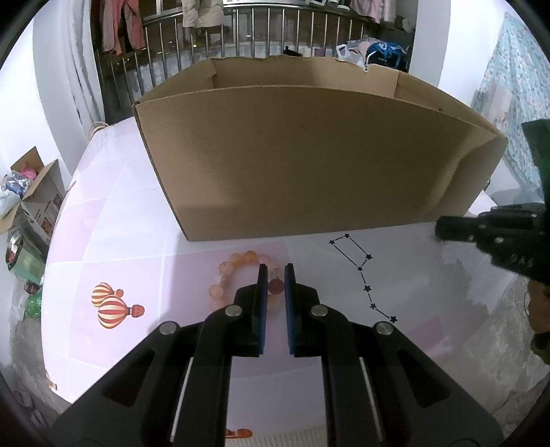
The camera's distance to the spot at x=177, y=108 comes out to 3 in.
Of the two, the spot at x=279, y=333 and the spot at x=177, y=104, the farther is the spot at x=279, y=333.
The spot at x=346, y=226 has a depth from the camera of 6 in.
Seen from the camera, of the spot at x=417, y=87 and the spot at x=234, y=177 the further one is the spot at x=417, y=87.
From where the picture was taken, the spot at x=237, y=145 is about 4 in away.
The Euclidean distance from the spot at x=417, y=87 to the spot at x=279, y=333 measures 13 in.
